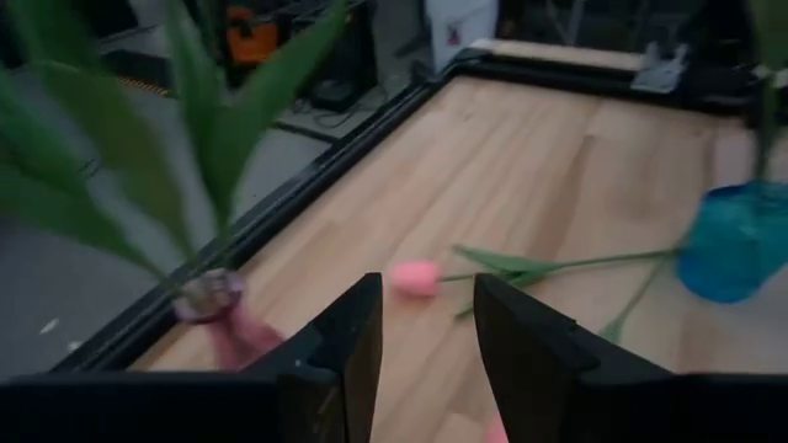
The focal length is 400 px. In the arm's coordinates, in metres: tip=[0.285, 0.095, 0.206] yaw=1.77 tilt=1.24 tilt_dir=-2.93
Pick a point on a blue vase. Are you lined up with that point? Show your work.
Blue vase: at (734, 252)
Spot straight below the gripper: below the image
Gap right in the image ≈ 0.243 m
Gap up in the image ≈ 0.150 m
Image right, in the arm's axes = (cos(yaw), sin(yaw)) = (cos(1.77), sin(1.77)) = (-0.198, 0.980)
Image up, in the arm's axes = (-sin(yaw), cos(yaw)) = (-0.980, -0.198)
Move = gap right · image right + gap up · image up = 0.243 · (-0.198, 0.980) + 0.150 · (-0.980, -0.198) = (-0.195, 0.208) m
Goal = tip + move = (0.285, 0.095) + (-0.195, 0.208) = (0.090, 0.303) m
Length of the move = √((-0.195)² + 0.208²) = 0.285 m
Lined up (within 0.02 m)? 0.285 ≥ 0.02, so no
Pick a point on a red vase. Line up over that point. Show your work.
Red vase: at (209, 307)
Spot straight below the gripper: below the image
Gap right in the image ≈ -0.106 m
Gap up in the image ≈ 0.054 m
Image right, in the arm's axes = (cos(yaw), sin(yaw)) = (cos(1.77), sin(1.77)) = (-0.198, 0.980)
Image up, in the arm's axes = (-sin(yaw), cos(yaw)) = (-0.980, -0.198)
Move = gap right · image right + gap up · image up = -0.106 · (-0.198, 0.980) + 0.054 · (-0.980, -0.198) = (-0.032, -0.115) m
Goal = tip + move = (0.285, 0.095) + (-0.032, -0.115) = (0.253, -0.020) m
Length of the move = √((-0.032)² + (-0.115)²) = 0.119 m
Lined up already (within 0.02 m)? 0.119 ≥ 0.02, so no
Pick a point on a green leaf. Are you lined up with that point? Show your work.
Green leaf: at (501, 263)
Spot straight below the gripper: below the image
Gap right in the image ≈ 0.076 m
Gap up in the image ≈ 0.188 m
Image right, in the arm's axes = (cos(yaw), sin(yaw)) = (cos(1.77), sin(1.77)) = (-0.198, 0.980)
Image up, in the arm's axes = (-sin(yaw), cos(yaw)) = (-0.980, -0.198)
Move = gap right · image right + gap up · image up = 0.076 · (-0.198, 0.980) + 0.188 · (-0.980, -0.198) = (-0.199, 0.037) m
Goal = tip + move = (0.285, 0.095) + (-0.199, 0.037) = (0.086, 0.132) m
Length of the move = √((-0.199)² + 0.037²) = 0.202 m
Lined up (within 0.02 m)? 0.202 ≥ 0.02, so no
